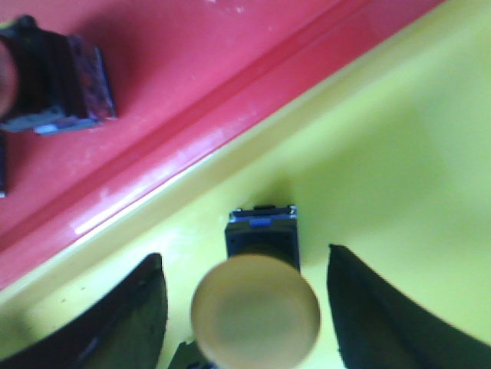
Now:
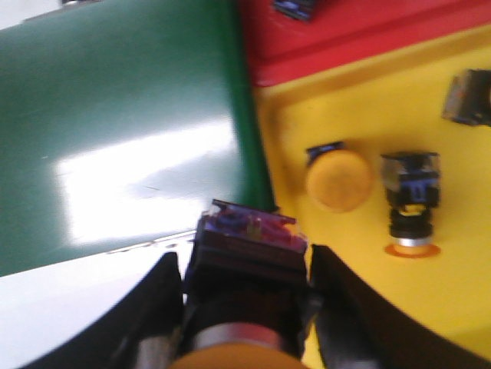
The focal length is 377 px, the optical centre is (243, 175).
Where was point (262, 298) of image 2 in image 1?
moved
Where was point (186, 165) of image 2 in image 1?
out of view
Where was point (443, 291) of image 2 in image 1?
out of view
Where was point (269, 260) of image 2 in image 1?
moved
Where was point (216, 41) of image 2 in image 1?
out of view
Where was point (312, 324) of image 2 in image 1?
on the gripper
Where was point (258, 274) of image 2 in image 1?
moved
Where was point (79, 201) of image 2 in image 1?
out of view
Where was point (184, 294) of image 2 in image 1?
on the gripper
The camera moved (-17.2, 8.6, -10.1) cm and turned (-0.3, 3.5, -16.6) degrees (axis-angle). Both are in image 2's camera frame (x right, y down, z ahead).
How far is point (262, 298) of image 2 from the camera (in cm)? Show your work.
In image 1: it moved, so can't triangulate
Depth by eye ≈ 9.4 cm
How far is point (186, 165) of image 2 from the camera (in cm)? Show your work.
In image 1: out of view, so can't triangulate
Depth by eye ≈ 23.4 cm
